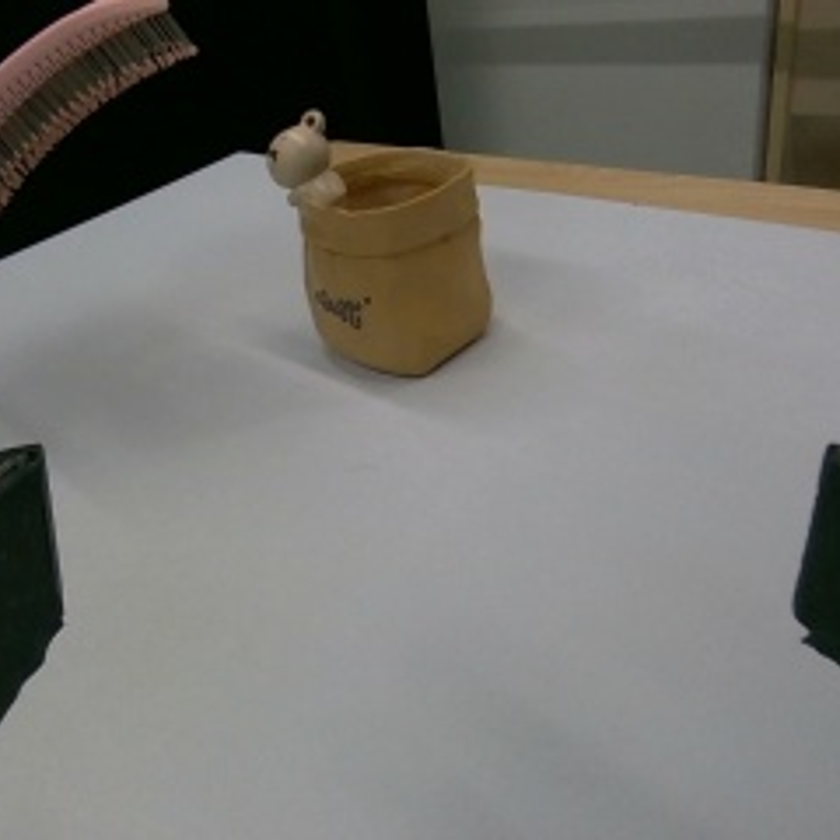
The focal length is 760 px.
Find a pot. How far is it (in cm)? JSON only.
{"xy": [397, 264], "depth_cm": 29.7}
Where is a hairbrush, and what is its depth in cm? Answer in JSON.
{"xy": [61, 89], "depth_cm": 30.4}
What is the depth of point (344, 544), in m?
0.26
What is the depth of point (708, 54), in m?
1.32
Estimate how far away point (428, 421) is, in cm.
30.1
